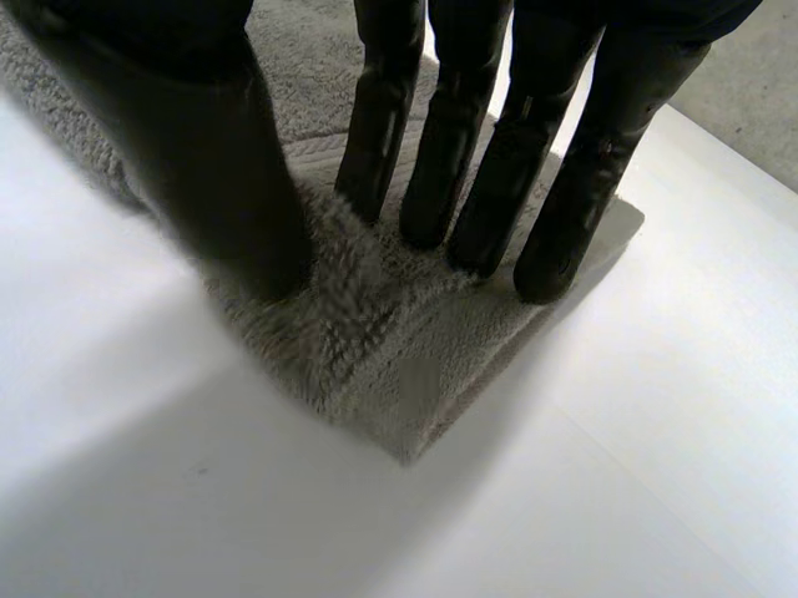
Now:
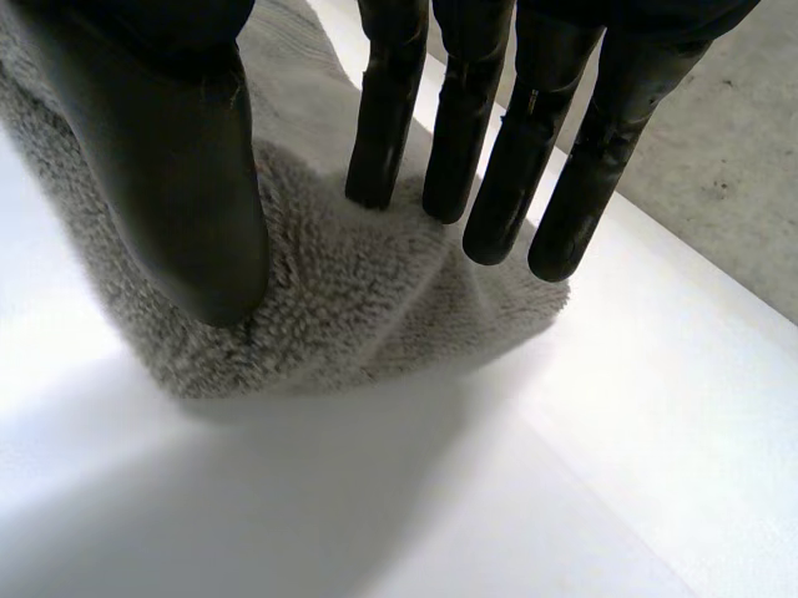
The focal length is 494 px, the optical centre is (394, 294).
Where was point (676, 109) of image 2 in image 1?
out of view
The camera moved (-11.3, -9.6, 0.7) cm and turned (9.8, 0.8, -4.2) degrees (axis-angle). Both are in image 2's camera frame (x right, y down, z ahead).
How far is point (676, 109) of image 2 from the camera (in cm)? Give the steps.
Match in image 1: out of view, so can't triangulate
Depth ≈ 59.9 cm
